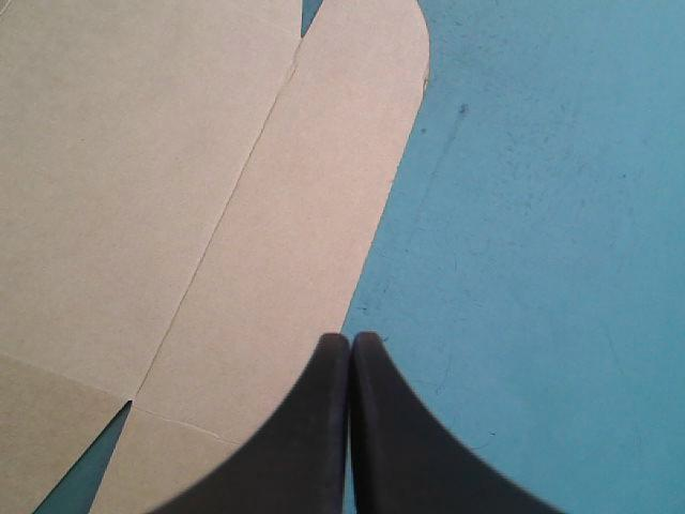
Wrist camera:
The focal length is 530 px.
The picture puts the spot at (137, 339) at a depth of 12 inches.
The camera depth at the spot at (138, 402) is 12 inches.
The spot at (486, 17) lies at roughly 17 inches from the camera.
